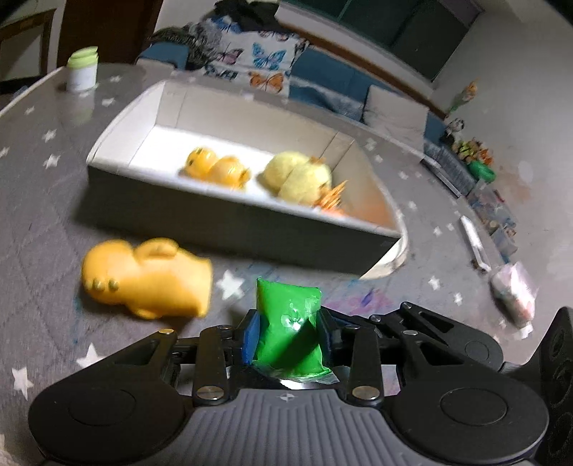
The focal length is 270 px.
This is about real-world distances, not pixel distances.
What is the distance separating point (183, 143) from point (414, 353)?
32.8 cm

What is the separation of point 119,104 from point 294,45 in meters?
1.46

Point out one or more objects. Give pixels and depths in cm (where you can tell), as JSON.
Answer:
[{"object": "orange toy", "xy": [147, 278], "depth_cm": 14.6}, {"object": "white box", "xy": [236, 222], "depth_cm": 20.1}, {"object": "green packet", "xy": [288, 328], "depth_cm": 15.0}, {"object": "starred table", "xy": [32, 201]}]

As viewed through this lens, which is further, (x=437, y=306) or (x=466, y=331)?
(x=437, y=306)

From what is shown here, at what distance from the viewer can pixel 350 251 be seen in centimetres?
24.7

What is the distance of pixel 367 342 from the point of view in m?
0.09

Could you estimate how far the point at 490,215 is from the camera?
158.4 centimetres

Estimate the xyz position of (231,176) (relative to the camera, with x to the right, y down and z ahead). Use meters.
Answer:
(-0.054, -0.072, 0.242)

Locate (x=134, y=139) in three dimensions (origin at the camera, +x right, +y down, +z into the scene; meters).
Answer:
(-0.166, -0.121, 0.234)

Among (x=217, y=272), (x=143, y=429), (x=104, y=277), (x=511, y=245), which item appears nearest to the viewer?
(x=143, y=429)

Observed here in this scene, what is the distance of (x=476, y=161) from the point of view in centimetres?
186.0

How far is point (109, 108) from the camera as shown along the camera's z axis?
296 mm

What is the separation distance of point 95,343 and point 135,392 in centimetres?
13.1

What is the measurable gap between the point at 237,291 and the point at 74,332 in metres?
0.14

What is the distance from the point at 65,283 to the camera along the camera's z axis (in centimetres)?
15.2

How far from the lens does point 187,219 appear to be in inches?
7.62

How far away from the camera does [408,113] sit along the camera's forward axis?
177.9 cm
